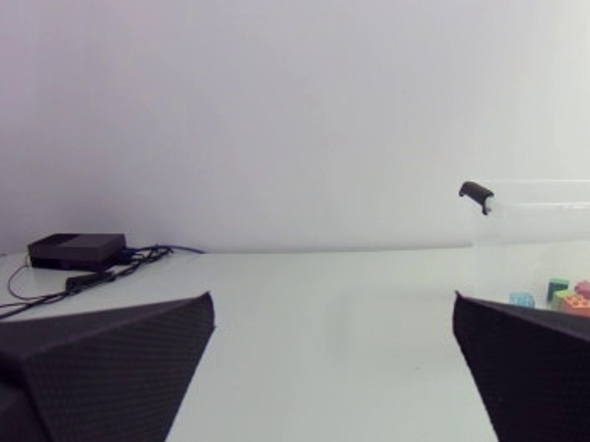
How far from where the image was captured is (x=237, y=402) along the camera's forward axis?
0.347 meters

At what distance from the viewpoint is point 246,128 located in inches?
30.48

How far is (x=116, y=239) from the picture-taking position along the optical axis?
800mm

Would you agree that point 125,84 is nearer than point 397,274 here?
No

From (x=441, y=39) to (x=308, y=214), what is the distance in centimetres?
46.4

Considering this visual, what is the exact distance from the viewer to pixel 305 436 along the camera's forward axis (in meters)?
0.297

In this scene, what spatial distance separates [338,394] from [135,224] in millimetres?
687

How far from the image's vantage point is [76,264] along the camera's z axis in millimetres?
742

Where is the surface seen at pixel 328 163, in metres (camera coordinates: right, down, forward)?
(0.068, -0.117, 0.772)

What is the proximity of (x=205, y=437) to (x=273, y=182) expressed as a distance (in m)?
0.571

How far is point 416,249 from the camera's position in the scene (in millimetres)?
786

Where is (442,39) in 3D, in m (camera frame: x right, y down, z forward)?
(0.296, -0.372, 0.673)

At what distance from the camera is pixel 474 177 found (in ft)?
2.422

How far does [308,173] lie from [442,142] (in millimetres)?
288

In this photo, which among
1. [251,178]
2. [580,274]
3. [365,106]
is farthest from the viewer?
[251,178]

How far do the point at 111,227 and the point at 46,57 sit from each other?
497 mm

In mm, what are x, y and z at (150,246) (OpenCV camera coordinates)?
(-343, 61, 856)

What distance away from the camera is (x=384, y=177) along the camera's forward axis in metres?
0.764

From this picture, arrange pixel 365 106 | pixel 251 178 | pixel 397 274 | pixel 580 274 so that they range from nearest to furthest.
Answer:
pixel 580 274
pixel 397 274
pixel 365 106
pixel 251 178

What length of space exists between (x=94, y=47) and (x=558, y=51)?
108.5 centimetres

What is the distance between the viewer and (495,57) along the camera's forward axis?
666mm

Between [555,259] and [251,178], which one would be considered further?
[251,178]

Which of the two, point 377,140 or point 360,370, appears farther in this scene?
point 377,140
